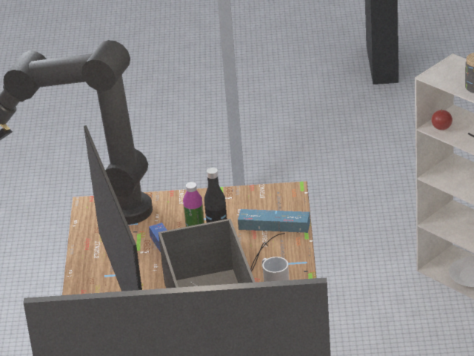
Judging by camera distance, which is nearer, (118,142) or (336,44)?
(118,142)

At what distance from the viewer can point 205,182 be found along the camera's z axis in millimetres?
6372

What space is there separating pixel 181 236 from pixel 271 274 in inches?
10.57

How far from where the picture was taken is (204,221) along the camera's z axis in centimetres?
468.6

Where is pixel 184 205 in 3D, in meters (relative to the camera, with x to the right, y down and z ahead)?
(-0.147, 0.076, 4.642)

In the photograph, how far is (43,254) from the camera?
19.869 feet

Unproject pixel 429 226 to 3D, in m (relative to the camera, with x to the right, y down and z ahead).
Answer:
(0.668, 0.168, 5.694)

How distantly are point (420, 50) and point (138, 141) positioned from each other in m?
1.332

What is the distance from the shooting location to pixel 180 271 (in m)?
4.501

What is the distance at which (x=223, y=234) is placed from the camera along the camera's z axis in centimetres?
446.7

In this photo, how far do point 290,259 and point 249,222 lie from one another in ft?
0.607

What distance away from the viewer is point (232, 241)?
445.4 cm

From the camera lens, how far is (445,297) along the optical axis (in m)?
5.690

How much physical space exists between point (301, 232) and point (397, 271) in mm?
1237

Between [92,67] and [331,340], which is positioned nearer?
[92,67]

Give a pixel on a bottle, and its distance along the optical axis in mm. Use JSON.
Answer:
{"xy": [192, 205], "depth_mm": 4629}

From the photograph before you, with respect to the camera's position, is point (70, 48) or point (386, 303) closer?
point (386, 303)

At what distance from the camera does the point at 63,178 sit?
21.213ft
